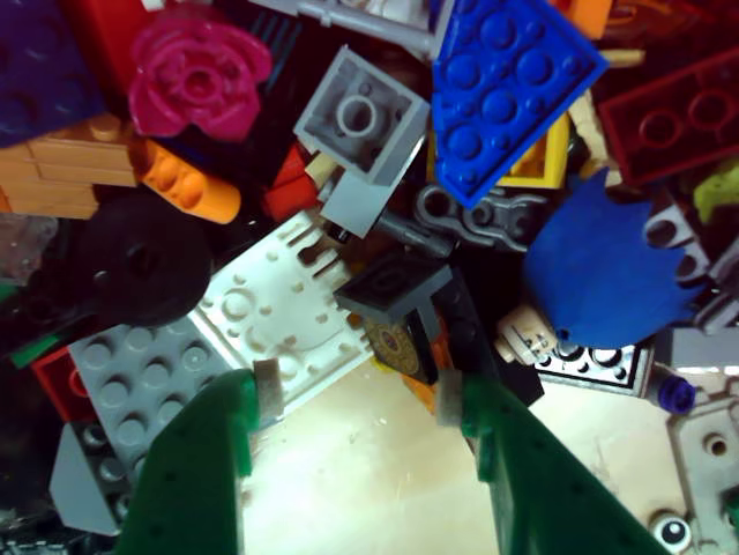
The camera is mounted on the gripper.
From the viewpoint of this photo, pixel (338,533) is 90 millimeters away.
